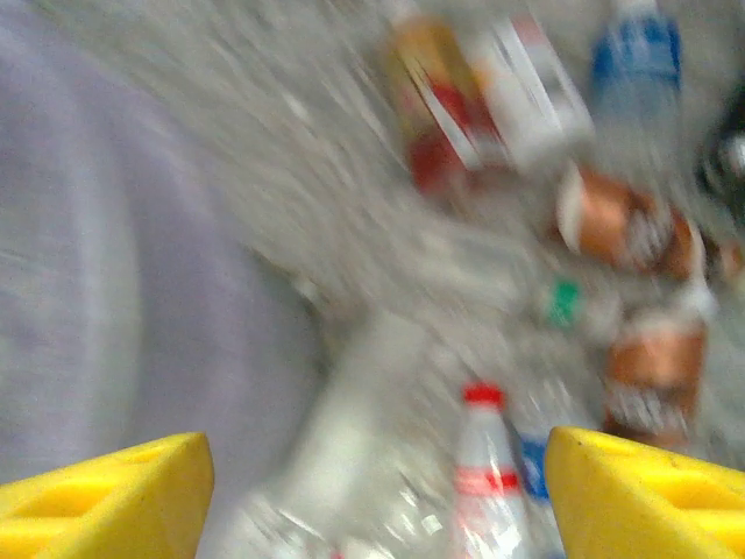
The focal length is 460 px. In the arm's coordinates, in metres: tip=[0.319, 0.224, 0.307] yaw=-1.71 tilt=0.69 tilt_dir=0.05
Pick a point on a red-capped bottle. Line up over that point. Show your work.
Red-capped bottle: at (483, 467)
Spot straight below the gripper: (433, 404)
Error right in the image ≈ 0.035 m
Error up in the image ≈ -0.044 m
Image right, in the arm's axes = (cos(yaw), sin(yaw)) = (cos(-1.71), sin(-1.71)) = (-0.139, -0.990)
Image up, in the arm's axes = (-sin(yaw), cos(yaw)) = (0.990, -0.139)
Move = error right · image right + error up · image up = 0.035 · (-0.139, -0.990) + (-0.044) · (0.990, -0.139) = (-0.048, -0.029) m
New position = tip + move = (0.319, 0.224) + (-0.048, -0.029) = (0.271, 0.195) m
Distance to move = √((-0.048)² + (-0.029)²) = 0.056 m
Lined up to begin with (within 0.02 m)? 0.056 ≥ 0.02, so no
